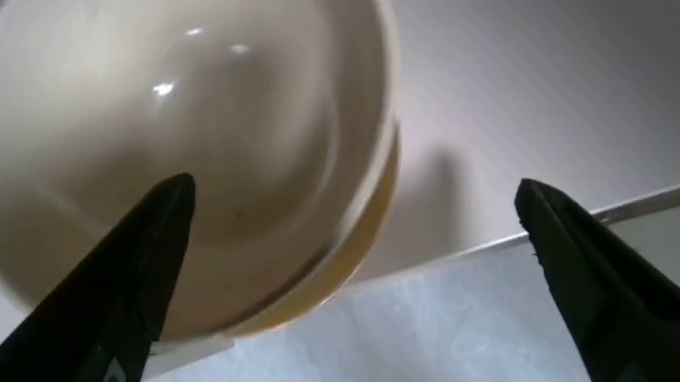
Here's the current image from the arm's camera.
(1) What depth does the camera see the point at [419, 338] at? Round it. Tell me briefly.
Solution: Roughly 55 cm.
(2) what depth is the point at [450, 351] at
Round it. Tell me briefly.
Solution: Around 54 cm.
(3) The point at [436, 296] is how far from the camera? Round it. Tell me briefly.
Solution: Depth: 55 cm.
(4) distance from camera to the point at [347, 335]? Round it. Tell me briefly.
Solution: Somewhere near 57 cm.
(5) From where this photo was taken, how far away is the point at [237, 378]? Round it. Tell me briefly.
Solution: The depth is 59 cm.
